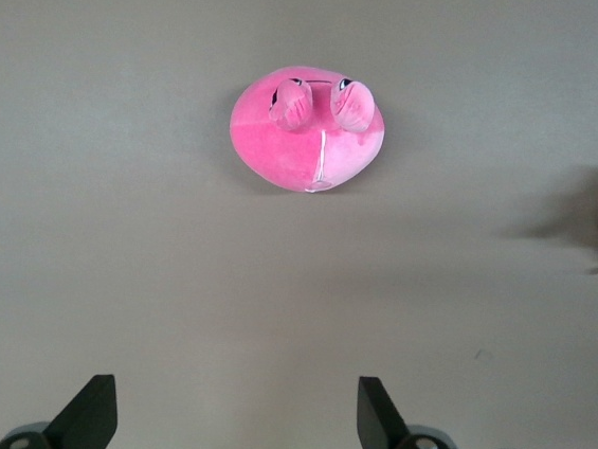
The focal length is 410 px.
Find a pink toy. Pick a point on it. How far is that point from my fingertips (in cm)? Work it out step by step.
Where the fingertips would meet: pixel (236, 401), depth: about 16.4 cm
Pink toy: pixel (302, 146), depth: about 46.2 cm
Ahead = object depth - fingertip depth = 46.2 - 16.4 = 29.8 cm
Right of the fingertips: about 5.5 cm
Down from the fingertips: about -17.4 cm
Straight-line distance = sqrt(ahead^2 + right^2 + down^2) = sqrt(29.8^2 + 5.5^2 + (-17.4)^2) = 34.9 cm
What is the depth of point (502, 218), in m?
0.603
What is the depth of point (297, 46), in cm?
56.8
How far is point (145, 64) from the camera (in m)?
0.580
